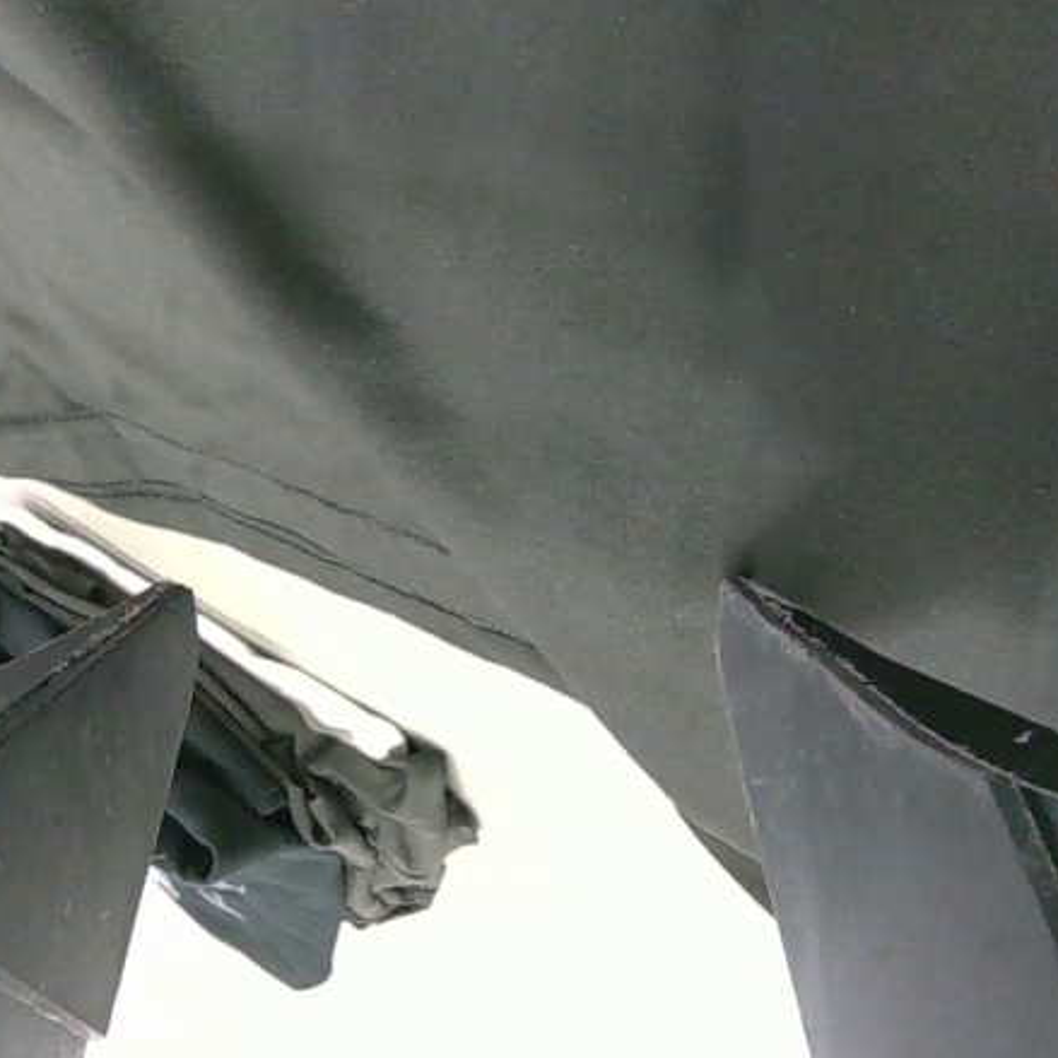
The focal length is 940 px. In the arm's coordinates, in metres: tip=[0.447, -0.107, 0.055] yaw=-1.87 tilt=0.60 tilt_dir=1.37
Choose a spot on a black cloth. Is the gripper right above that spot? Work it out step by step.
Black cloth: pixel (516, 268)
Where the gripper would land: (536, 494)
Offset right in the image ≈ -0.009 m
Offset up in the image ≈ 0.042 m
Image right, in the arm's axes = (cos(yaw), sin(yaw)) = (cos(-1.87), sin(-1.87)) = (-0.295, -0.956)
Image up, in the arm's axes = (-sin(yaw), cos(yaw)) = (0.956, -0.295)
Move = offset right × image right + offset up × image up = -0.009 × (-0.295, -0.956) + 0.042 × (0.956, -0.295) = (0.043, -0.004) m
New position = tip + move = (0.447, -0.107) + (0.043, -0.004) = (0.490, -0.111) m
Distance to move = √(0.043² + (-0.004)²) = 0.043 m
Lined up (within 0.02 m)? 0.043 ≥ 0.02, so no
